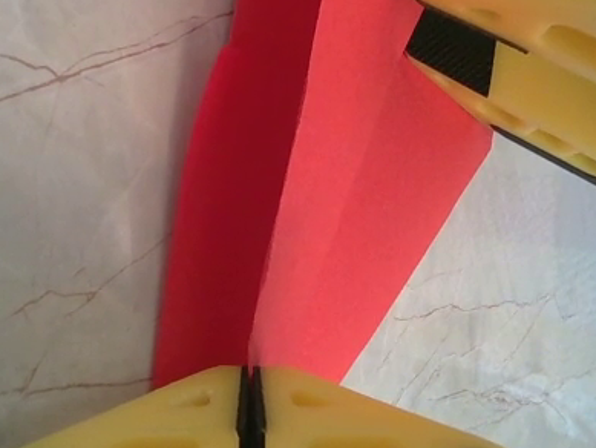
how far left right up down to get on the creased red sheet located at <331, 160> Right by 0.015 meters, then up by 0.025 meters
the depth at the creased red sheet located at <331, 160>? 0.111 meters
